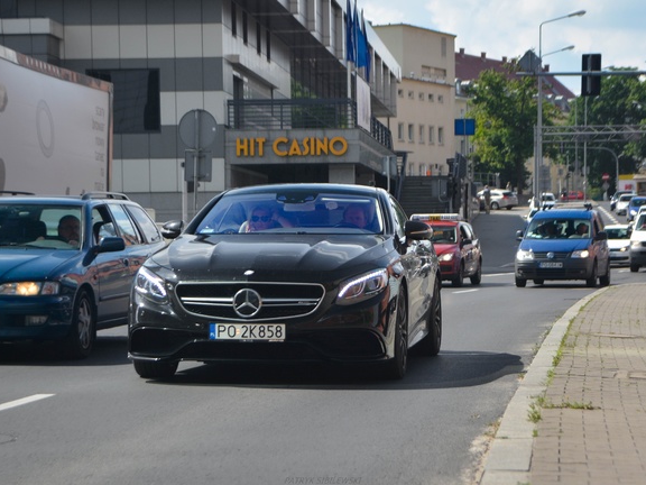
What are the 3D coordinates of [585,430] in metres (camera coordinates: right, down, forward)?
(1.42, 1.02, 7.67)

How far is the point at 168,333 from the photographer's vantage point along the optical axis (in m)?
10.2

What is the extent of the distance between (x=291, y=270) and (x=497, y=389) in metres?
1.78

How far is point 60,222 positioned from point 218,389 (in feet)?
13.0

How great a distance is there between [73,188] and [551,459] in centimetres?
1572

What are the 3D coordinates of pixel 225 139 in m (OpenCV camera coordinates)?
(-3.30, -3.49, 48.10)

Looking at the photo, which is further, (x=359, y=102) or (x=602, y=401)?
(x=359, y=102)

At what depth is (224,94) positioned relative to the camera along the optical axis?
155 feet

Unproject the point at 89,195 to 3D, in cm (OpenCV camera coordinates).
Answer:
(-236, -47, 1427)

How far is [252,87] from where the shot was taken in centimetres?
5245

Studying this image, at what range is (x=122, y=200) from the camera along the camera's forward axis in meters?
15.5

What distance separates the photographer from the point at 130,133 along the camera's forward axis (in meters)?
47.4

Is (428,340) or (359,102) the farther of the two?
(359,102)

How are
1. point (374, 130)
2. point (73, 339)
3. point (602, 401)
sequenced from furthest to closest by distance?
1. point (374, 130)
2. point (73, 339)
3. point (602, 401)

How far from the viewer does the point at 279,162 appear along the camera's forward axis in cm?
4883

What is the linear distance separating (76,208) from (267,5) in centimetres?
3673

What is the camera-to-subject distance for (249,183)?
53978 millimetres

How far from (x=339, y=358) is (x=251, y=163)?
38.6m

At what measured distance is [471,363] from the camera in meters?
12.6

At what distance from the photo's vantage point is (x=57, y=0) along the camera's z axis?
154ft

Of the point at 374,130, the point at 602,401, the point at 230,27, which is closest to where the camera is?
the point at 602,401

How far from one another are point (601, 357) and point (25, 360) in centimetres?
514

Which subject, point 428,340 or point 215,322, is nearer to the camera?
point 215,322
